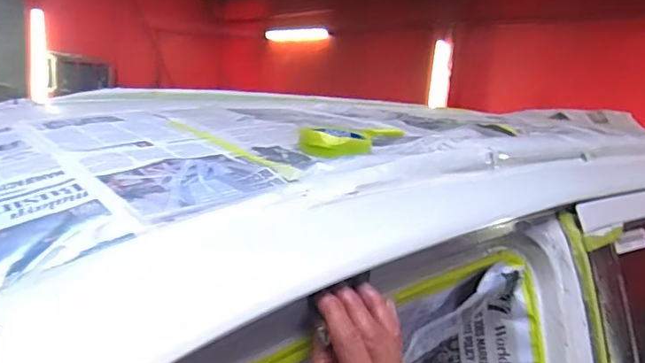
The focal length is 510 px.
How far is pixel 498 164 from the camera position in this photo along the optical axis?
2.309ft

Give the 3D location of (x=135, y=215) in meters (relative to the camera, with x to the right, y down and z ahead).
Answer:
(-0.156, 0.028, 0.414)

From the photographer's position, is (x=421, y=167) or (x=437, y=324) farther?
(x=421, y=167)

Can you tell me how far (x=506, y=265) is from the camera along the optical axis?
58.8 centimetres

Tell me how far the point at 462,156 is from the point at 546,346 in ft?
0.794

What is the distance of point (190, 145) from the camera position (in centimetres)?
62.5

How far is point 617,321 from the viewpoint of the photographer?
0.654 m

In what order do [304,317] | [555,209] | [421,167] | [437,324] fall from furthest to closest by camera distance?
1. [555,209]
2. [421,167]
3. [437,324]
4. [304,317]

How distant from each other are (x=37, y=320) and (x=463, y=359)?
0.486 metres

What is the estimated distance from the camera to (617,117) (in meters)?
2.334

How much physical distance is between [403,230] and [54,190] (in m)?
0.339

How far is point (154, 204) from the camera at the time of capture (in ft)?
1.460

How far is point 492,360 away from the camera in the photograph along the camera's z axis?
607 mm

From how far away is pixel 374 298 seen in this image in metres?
0.398

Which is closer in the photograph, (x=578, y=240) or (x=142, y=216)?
(x=142, y=216)

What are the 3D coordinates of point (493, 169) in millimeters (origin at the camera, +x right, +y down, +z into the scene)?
(220, -15, 665)

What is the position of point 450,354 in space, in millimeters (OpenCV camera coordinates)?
(155, 211, 618)

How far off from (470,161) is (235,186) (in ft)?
0.989

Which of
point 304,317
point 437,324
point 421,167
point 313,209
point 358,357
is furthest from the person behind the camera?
point 421,167

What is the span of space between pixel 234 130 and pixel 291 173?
23.0 cm

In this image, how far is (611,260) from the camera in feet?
2.200

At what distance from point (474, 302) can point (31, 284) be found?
403 mm

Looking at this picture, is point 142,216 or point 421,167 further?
point 421,167
